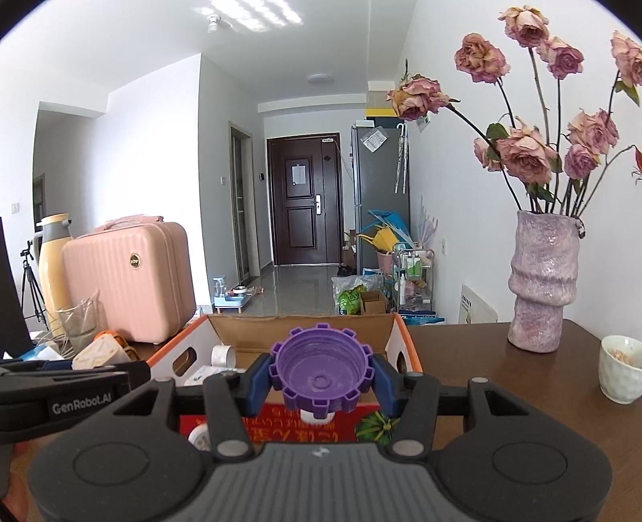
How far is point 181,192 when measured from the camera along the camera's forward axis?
257.9cm

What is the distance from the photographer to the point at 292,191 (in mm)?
4639

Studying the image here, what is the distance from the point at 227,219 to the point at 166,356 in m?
3.194

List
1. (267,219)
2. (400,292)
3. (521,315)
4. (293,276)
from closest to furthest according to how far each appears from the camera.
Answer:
1. (521,315)
2. (400,292)
3. (293,276)
4. (267,219)

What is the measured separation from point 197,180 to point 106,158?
1.387 metres

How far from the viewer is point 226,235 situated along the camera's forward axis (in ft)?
10.808

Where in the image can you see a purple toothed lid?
(321, 370)

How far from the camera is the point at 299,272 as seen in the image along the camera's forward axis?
4419mm

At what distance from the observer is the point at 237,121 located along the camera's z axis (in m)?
3.317

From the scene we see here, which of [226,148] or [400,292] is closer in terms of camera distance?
[400,292]

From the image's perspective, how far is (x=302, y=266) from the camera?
4901mm

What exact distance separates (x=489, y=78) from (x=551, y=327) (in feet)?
1.345

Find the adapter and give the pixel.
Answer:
(102, 353)

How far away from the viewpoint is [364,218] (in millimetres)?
2930

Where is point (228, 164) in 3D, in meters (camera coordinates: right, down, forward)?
(-1.111, -1.512, 3.231)

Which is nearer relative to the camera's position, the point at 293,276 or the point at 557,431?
the point at 557,431

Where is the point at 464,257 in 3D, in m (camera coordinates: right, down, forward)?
(0.730, -0.172, 1.411)

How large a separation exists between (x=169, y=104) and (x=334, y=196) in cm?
290.1

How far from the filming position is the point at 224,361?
41.7cm

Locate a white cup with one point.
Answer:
[620, 370]
